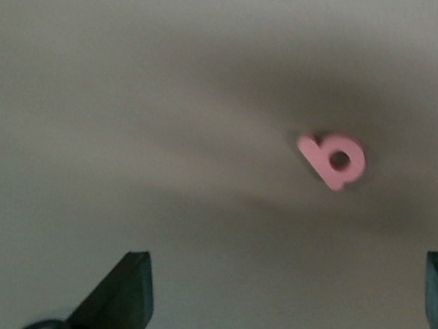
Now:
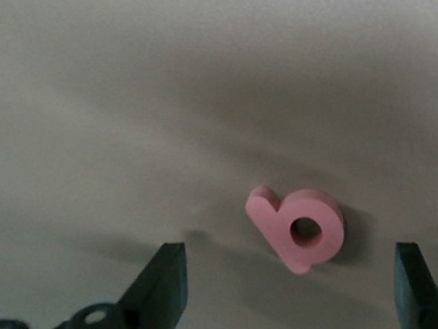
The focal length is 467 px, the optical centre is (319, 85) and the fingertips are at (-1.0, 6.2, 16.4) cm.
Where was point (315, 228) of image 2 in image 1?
[346, 157]
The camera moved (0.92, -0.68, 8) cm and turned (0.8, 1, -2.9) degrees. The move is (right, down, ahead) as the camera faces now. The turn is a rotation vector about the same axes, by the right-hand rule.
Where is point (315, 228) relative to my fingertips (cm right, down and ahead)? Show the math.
Match in image 1: (346, 157)
Lens distortion: small
Without the rotation = (346, 157) rotated by (-0.8, -1, 2.9) degrees = (334, 165)
Parallax in y = 165 - 228 = -63 px
Pixels from centre = 165 - 85 = 80 px
Depth = (focal length × move down - pixels from centre × move ahead) / parallax = (467 × (-0.68) - 80 × 8) / (-63) = (-317.56 - 640) / (-63) = -957.56 / (-63) = 15.2 cm
Right of the camera = (x - centre x) × depth / focal length = (315 - 319) × 15.2 / 467 = -0.1 cm
Down from the camera = (y - centre y) × depth / focal length = (228 - 85) × 15.2 / 467 = 4.7 cm
Offset = (right, down, depth) - fingertips = (-0.1, 4.7, 15.2) - (-1.0, 6.2, 16.4) = (0.9, -1.5, -1.2) cm
Would closing now pinch that exact spot? maybe
